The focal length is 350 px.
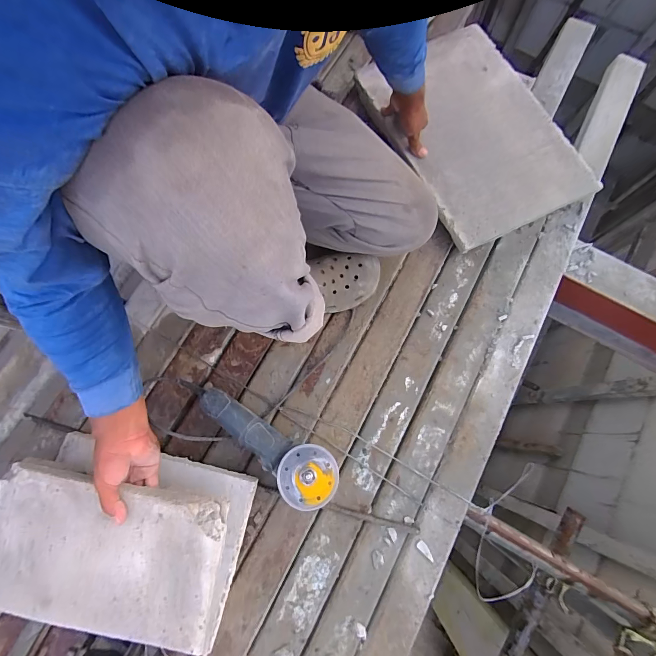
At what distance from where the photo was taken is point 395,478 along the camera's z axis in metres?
0.661

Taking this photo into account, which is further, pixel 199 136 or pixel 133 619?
pixel 133 619

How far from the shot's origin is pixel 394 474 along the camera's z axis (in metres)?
0.663

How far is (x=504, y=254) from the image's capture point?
2.576 feet

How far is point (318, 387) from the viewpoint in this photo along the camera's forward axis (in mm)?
704

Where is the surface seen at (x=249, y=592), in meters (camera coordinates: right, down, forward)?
(-0.138, 0.464, 0.609)

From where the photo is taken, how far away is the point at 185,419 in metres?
0.686

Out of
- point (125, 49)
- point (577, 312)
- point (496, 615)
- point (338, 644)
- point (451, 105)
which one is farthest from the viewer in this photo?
point (496, 615)

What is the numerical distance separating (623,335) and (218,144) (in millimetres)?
1151

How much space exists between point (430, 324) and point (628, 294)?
49.4cm

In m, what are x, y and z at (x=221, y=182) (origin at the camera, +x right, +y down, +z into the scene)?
(-0.060, -0.082, 0.196)

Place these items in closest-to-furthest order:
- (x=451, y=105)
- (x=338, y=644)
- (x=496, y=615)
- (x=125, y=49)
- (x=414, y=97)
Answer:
(x=125, y=49) < (x=338, y=644) < (x=414, y=97) < (x=451, y=105) < (x=496, y=615)

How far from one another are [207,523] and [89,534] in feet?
0.585

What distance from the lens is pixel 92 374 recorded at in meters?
0.452

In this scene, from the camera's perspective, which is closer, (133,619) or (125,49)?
(125,49)

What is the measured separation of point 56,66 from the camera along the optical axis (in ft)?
0.519

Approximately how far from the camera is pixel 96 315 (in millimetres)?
438

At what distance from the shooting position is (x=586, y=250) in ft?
2.762

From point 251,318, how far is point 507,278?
647mm

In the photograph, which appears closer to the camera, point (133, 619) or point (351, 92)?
point (133, 619)

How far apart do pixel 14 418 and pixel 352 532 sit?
71.0 cm

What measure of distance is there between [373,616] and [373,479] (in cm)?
22.2

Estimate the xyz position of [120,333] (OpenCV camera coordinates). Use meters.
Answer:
(-0.279, 0.008, 0.468)
